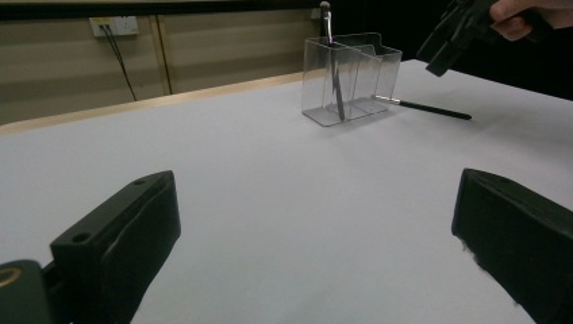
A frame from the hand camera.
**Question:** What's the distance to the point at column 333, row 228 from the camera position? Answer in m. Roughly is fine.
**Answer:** 0.24 meters, roughly.

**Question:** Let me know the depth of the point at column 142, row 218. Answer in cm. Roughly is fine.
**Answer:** About 7 centimeters.

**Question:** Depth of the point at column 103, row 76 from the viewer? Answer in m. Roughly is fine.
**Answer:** Its depth is about 1.29 meters.

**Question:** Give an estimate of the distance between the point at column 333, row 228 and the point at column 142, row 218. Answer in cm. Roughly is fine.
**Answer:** Roughly 18 centimeters.

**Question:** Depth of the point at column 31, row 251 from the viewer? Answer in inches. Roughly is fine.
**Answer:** About 8 inches from the camera.

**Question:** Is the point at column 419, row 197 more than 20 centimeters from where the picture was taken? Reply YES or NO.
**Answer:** YES

